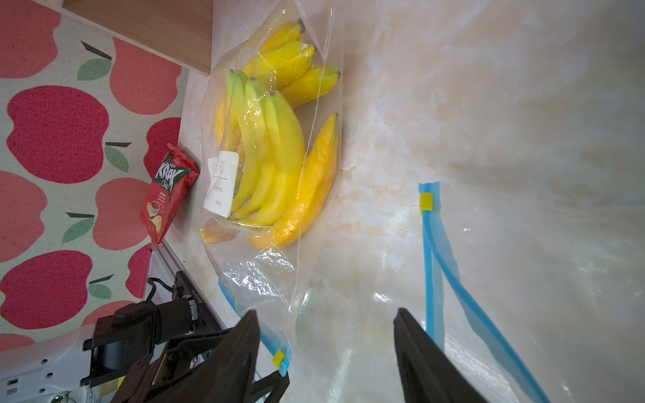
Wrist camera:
The bananas @ <278, 157> has a depth from the camera of 21.5 cm.
The spot at <449, 32> has a depth from the camera of 19.2 cm.
The spot at <67, 193> has a depth from the camera of 50.2 cm.
The spot at <523, 135> has a depth from the camera of 15.9 cm.
The spot at <463, 305> has a depth from the camera of 17.6 cm.
The spot at <509, 343> has a depth from the camera of 15.8 cm.
Between the spot at <483, 103> and the spot at <365, 196>, the one lying at greater depth is the spot at <365, 196>.
The spot at <483, 103> and the bananas @ <278, 157> are 17.4 cm apart.
